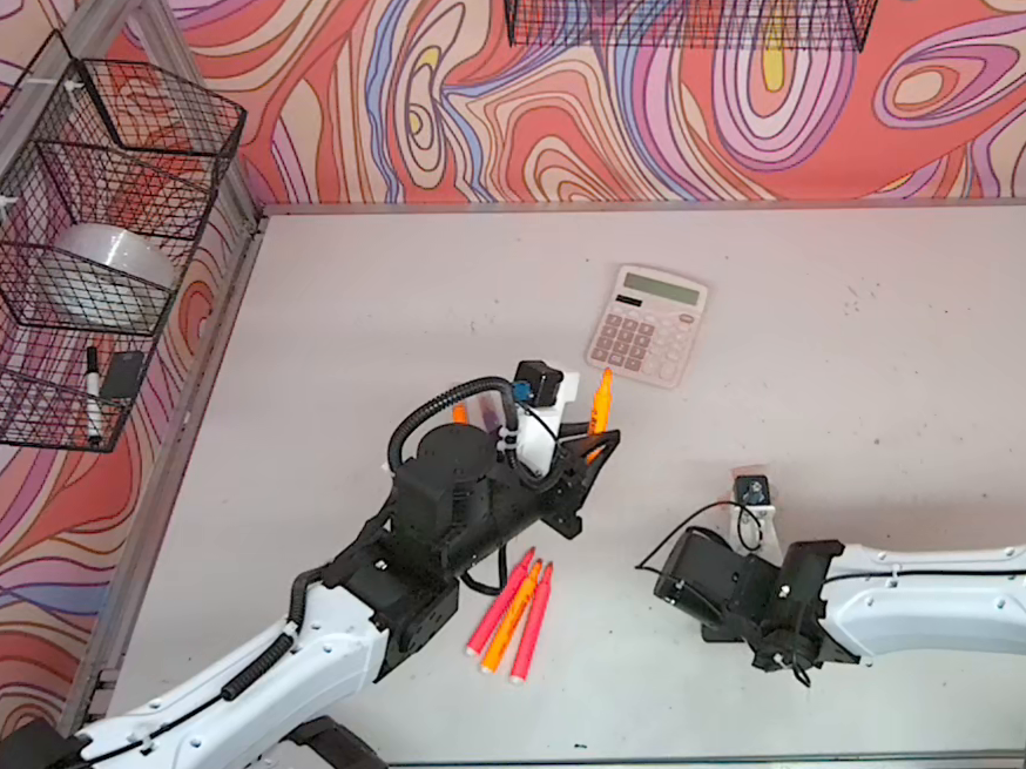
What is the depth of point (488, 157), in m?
1.212
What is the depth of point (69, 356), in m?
0.758
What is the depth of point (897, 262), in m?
1.184
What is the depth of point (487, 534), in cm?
66.8
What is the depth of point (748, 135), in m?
1.210
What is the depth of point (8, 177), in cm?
72.8
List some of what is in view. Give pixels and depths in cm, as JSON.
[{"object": "silver tape roll", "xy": [99, 277], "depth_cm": 70.9}, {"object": "orange pen in bundle", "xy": [524, 591], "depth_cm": 86.9}]
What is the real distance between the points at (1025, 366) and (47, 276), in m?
1.048
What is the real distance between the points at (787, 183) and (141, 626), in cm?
96.2
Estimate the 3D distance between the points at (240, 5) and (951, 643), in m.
0.998
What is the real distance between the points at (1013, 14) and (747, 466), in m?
0.650
